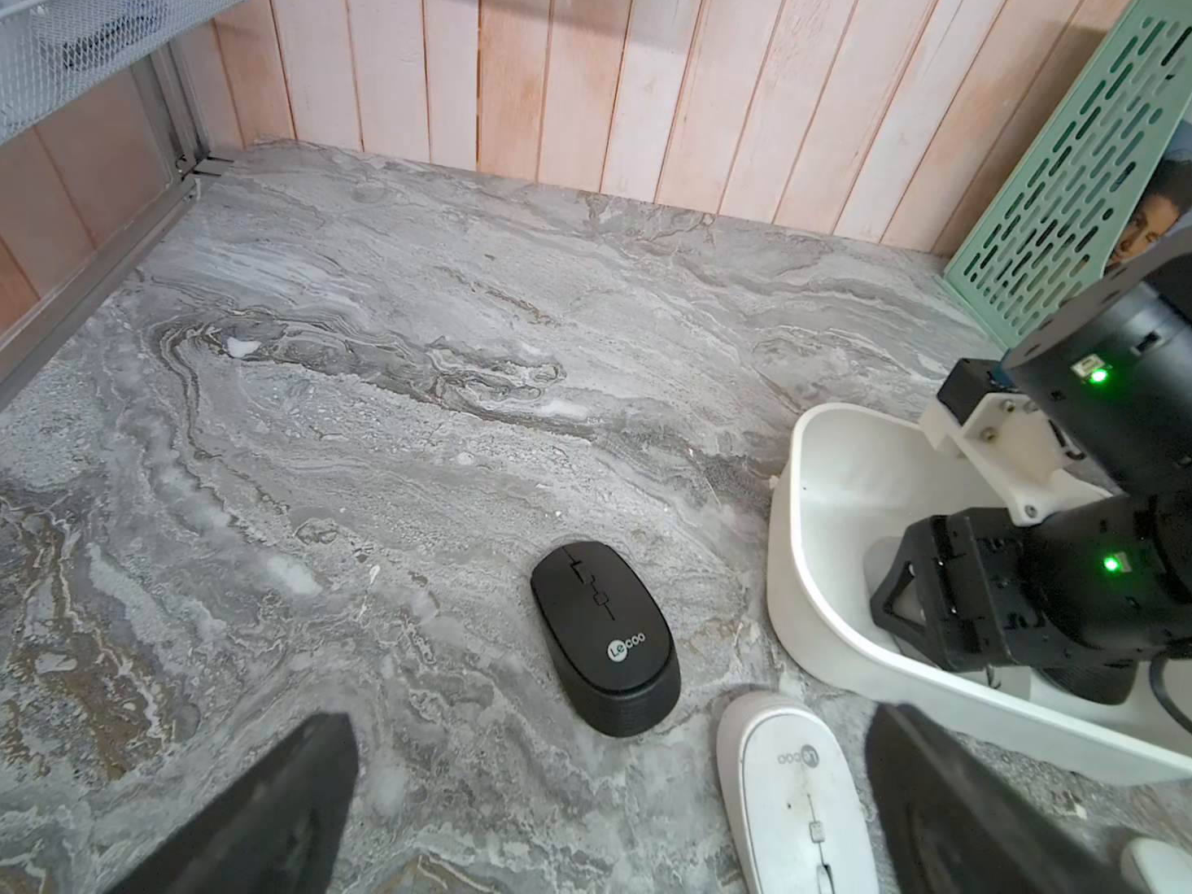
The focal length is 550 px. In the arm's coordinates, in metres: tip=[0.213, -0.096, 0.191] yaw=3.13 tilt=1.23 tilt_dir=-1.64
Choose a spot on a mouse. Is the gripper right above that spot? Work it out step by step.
Mouse: pixel (605, 627)
Going straight down, the gripper lands at: (533, 866)
Offset right in the image ≈ 0.024 m
Offset up in the image ≈ 0.083 m
Image right, in the arm's axes = (cos(yaw), sin(yaw)) = (cos(3.13), sin(3.13)) = (-1.000, 0.012)
Image up, in the arm's axes = (-sin(yaw), cos(yaw)) = (-0.012, -1.000)
Move = offset right · image right + offset up · image up = 0.024 · (-1.000, 0.012) + 0.083 · (-0.012, -1.000) = (-0.025, -0.083) m
Target = tip + move = (0.213, -0.096) + (-0.025, -0.083) = (0.188, -0.179) m
Length of the move = √((-0.025)² + (-0.083)²) = 0.087 m
Lined up (within 0.02 m)? 0.087 ≥ 0.02, so no
